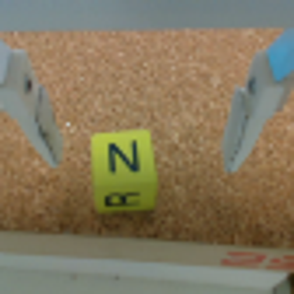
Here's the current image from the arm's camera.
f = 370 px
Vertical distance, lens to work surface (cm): 21.1
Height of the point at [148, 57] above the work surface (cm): 0.0
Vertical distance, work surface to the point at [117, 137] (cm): 3.6
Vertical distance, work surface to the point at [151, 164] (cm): 3.6
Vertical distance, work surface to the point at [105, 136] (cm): 3.6
